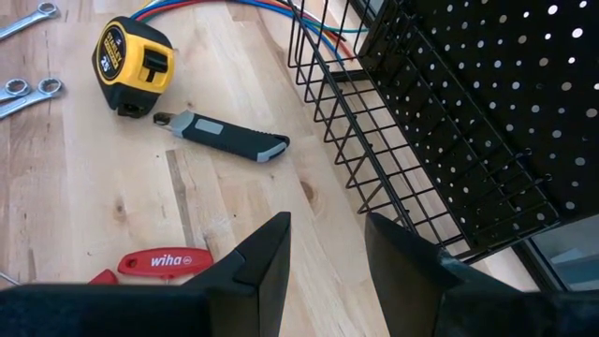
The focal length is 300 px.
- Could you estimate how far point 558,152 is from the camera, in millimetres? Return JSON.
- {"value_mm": 227}
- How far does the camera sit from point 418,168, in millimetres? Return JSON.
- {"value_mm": 377}
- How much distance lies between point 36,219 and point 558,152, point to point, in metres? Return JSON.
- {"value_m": 0.432}
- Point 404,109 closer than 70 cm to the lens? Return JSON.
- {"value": true}
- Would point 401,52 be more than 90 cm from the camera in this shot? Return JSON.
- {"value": false}
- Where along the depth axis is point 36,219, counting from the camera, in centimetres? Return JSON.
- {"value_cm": 26.4}
